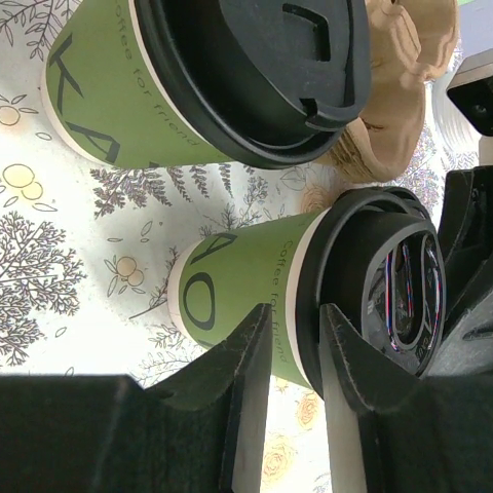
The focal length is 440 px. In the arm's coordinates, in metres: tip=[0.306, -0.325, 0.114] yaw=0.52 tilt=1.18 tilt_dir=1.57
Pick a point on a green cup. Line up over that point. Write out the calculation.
Green cup: pixel (181, 84)
Spot straight below the gripper: (290, 306)
Error right in the picture ≈ -0.049 m
Error up in the picture ≈ 0.060 m
Picture right, in the arm's axes = (cos(yaw), sin(yaw)) = (cos(0.52), sin(0.52)) = (0.868, 0.497)
Picture up, in the arm's axes = (-sin(yaw), cos(yaw)) = (-0.497, 0.868)
Move = error right × picture right + error up × picture up = -0.049 × (0.868, 0.497) + 0.060 × (-0.497, 0.868) = (-0.072, 0.028) m
Goal = tip + move = (0.306, -0.325) + (-0.072, 0.028) = (0.234, -0.297) m
Length of the move = √((-0.072)² + 0.028²) = 0.077 m
Already lined up (within 0.02 m)? 0.077 ≥ 0.02, so no
